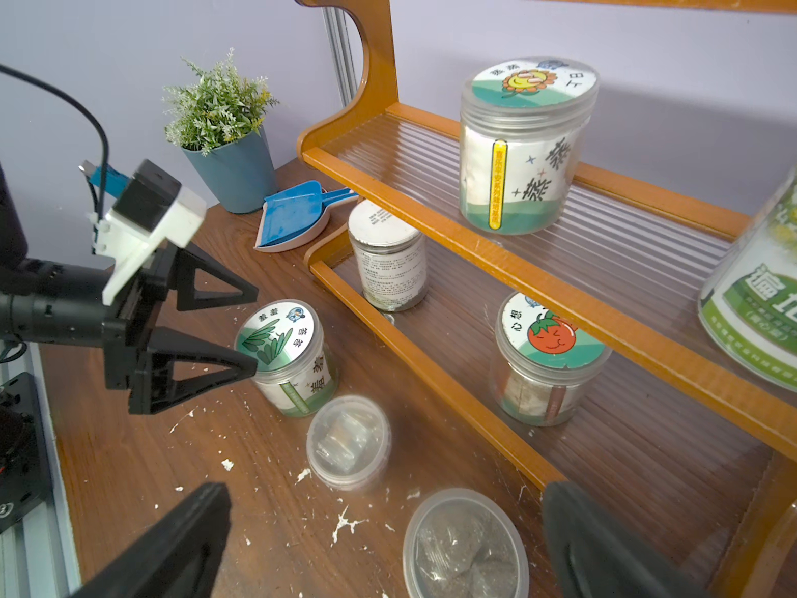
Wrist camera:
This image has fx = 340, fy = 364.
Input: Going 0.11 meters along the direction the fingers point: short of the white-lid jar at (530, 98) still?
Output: yes
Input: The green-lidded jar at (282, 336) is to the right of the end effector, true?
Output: no
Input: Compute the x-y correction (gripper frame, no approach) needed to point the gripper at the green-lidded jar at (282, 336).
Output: left by 3.2 inches, then down by 3.4 inches
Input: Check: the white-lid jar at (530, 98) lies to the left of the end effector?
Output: no
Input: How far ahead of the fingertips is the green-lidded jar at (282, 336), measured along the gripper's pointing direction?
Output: 8.7 inches
